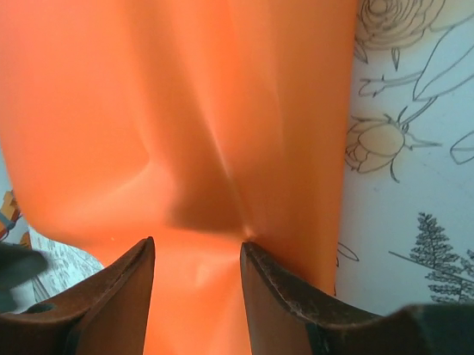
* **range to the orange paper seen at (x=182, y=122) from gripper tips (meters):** 0.06
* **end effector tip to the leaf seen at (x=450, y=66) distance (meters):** 0.11
